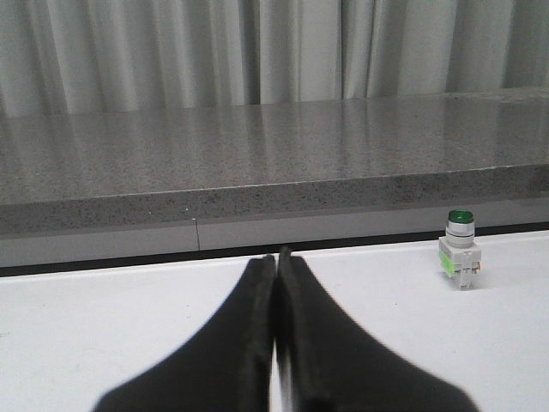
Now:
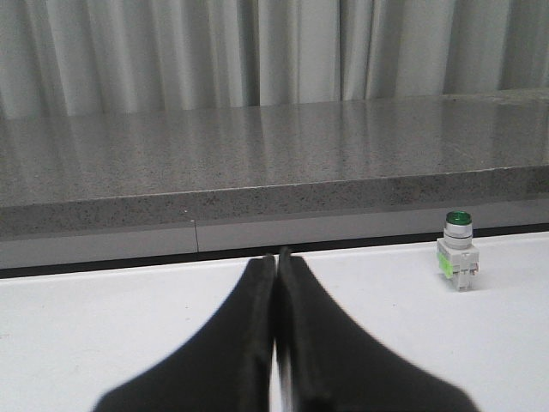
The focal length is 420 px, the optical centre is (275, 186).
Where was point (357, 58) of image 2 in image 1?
[358, 56]
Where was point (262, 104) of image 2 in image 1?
[263, 102]
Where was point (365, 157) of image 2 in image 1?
[367, 155]
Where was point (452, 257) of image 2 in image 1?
[454, 255]
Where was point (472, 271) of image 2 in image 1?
[474, 270]
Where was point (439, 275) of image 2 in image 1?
[441, 273]
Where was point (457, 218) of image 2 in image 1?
[459, 216]
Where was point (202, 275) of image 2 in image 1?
[202, 273]
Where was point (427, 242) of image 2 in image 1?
[429, 241]
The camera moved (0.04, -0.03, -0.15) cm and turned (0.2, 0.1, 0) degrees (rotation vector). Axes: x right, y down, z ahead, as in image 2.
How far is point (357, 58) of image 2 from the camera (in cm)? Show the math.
Match in image 1: (358, 56)
Lens distortion: small
Corrected for the turn = (358, 56) rotated by (-0.2, -0.1, 0) degrees = (357, 58)
Parallax in x = 357 - 357 = 0 px, too small to triangulate
Depth ~ 107.0 cm
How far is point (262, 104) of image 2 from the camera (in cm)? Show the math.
Match in image 1: (263, 102)
Lens distortion: small
Corrected for the turn = (263, 102) rotated by (-0.2, -0.1, 0) degrees = (262, 104)
Parallax in x = 262 - 262 = 0 px, too small to triangulate
Depth ~ 109.1 cm
